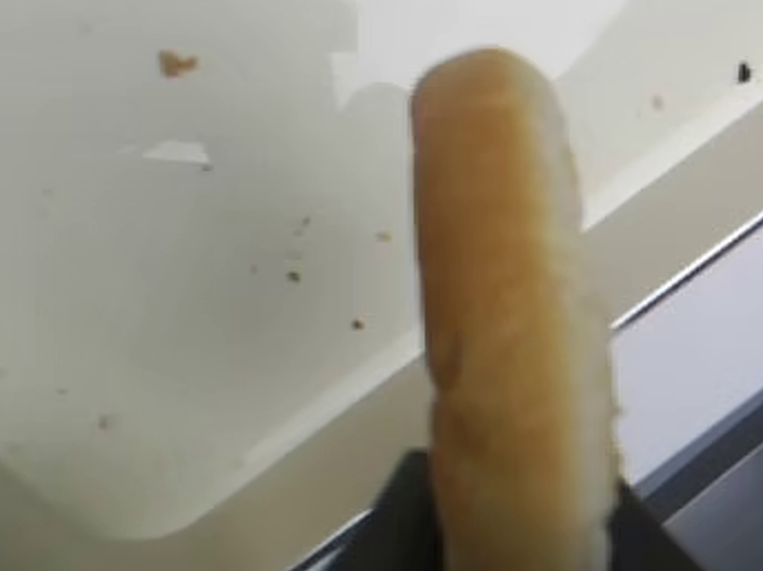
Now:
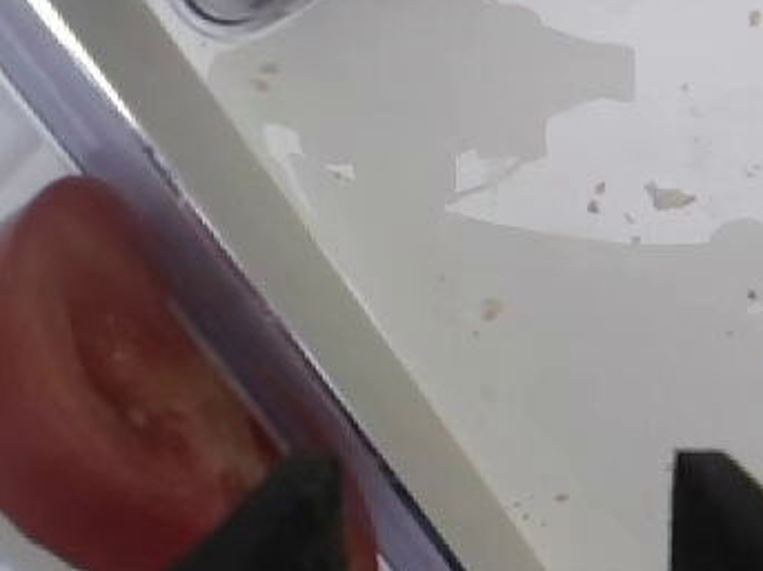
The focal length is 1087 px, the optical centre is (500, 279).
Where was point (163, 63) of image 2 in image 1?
out of view
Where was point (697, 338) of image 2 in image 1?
[43, 37]
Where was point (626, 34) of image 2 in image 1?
out of view
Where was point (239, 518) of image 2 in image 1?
on the gripper
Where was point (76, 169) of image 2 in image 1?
out of view
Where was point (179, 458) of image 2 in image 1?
out of view
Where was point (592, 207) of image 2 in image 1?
out of view
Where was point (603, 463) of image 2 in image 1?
out of view
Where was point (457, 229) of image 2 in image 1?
out of view
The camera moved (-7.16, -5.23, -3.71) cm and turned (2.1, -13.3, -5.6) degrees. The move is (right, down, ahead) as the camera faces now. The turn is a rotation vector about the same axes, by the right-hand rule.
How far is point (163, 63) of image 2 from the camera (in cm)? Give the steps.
Same point in image 1: out of view, so can't triangulate
Depth ≈ 20.5 cm
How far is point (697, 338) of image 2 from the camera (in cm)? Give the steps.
Same point in image 1: (43, 37)
Lens distortion: small
Without the rotation = (43, 37) rotated by (-2.1, 13.3, 5.6) degrees = (341, 64)
Parallax in x = 341 - 697 = -356 px
Pixels from centre = 341 - 500 = -159 px
Depth = (focal length × move right - pixels from centre × move ahead) / parallax = (1087 × (-7.16) - (-159) × (-3.71)) / (-356) = (-7782.92 - 589.89) / (-356) = -8372.81 / (-356) = 23.5 cm
